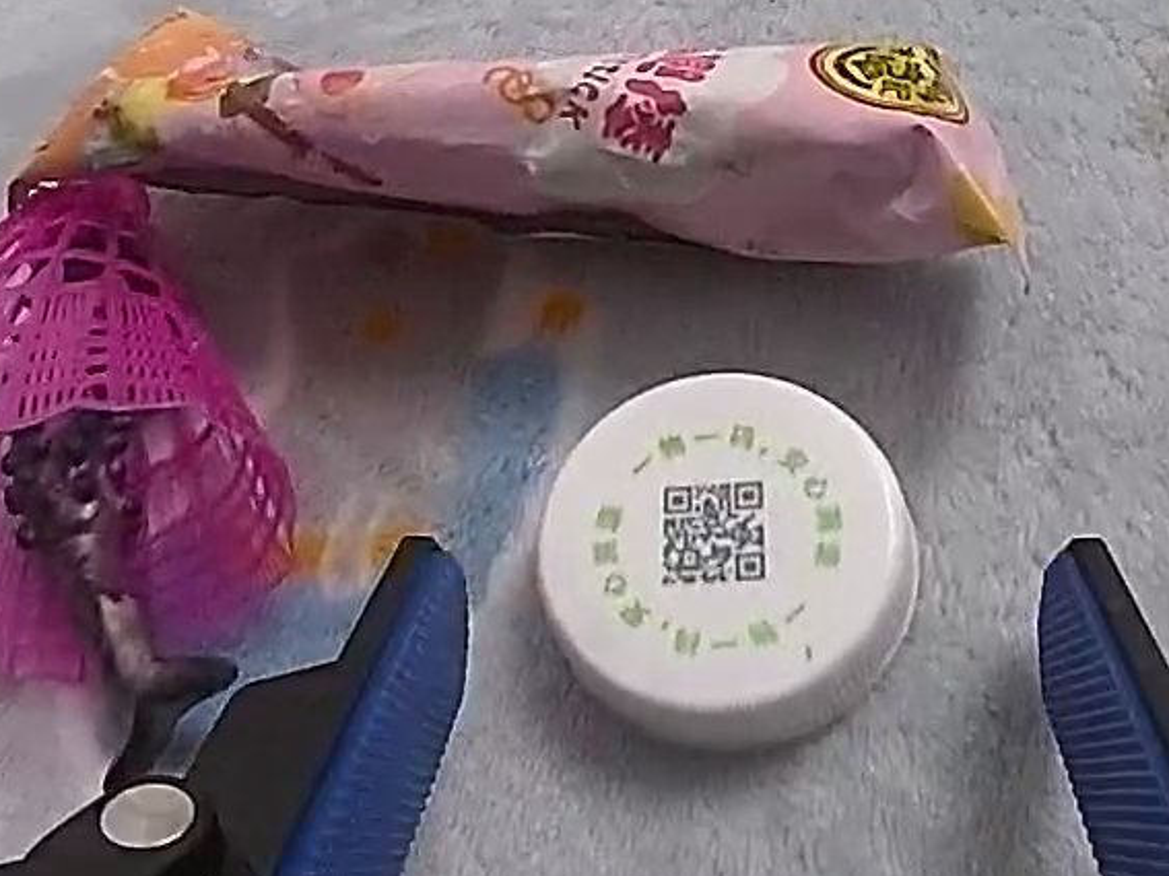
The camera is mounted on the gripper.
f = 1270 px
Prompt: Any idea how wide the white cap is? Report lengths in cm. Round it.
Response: 4 cm

